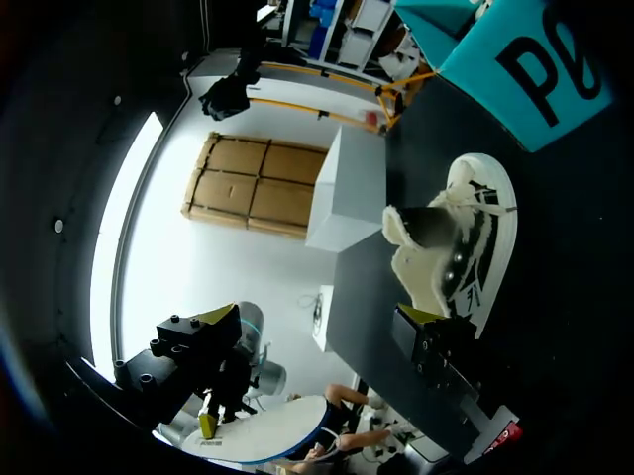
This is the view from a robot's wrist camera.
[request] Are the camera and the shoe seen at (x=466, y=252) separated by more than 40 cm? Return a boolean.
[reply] False
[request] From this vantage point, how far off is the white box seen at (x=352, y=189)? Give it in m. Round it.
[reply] Roughly 0.50 m.
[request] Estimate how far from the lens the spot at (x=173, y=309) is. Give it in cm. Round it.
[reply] Roughly 135 cm.
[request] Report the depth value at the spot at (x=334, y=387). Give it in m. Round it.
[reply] Roughly 1.16 m.
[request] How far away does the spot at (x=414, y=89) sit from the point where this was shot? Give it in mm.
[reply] Roughly 1603 mm.
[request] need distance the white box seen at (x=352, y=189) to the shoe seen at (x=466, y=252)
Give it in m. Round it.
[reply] Roughly 0.36 m.
